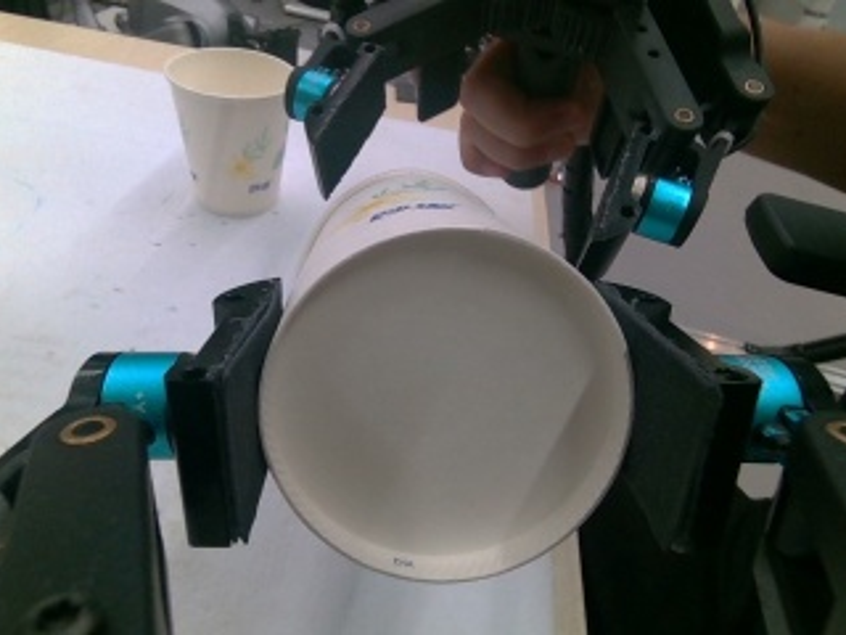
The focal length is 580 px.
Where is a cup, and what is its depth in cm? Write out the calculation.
Position in the image: (445, 398)
Edge pixels: (324, 539), (543, 247)
Span in pixels = √((543 - 324)² + (539 - 247)²) = 365 px
Real span ≈ 5.4 cm
Depth = focal length × real span / span in pixels = 580 × 5.4 / 365 = 8.6 cm
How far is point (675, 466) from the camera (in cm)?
7.9
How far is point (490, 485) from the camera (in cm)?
8.8
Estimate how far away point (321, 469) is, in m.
0.09
